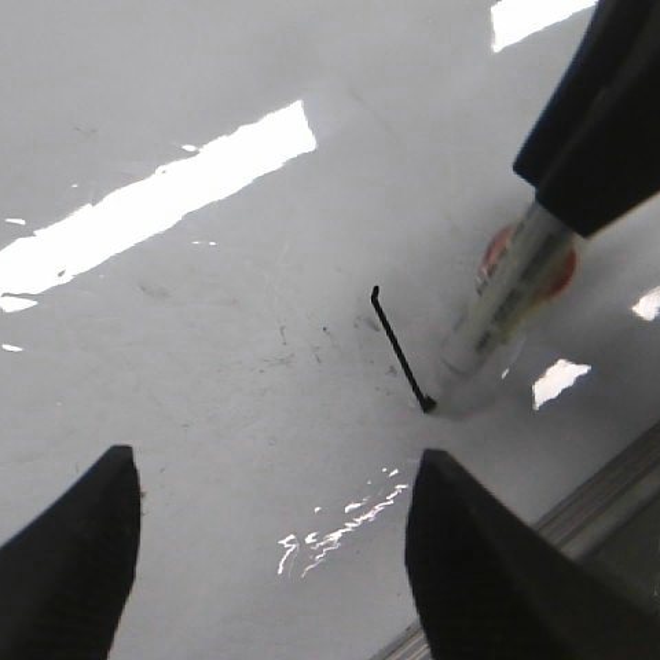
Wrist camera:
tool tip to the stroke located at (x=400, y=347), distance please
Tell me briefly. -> Looks like 15.4 centimeters.
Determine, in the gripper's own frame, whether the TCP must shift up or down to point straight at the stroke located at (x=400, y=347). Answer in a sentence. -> It's down in the gripper's frame.
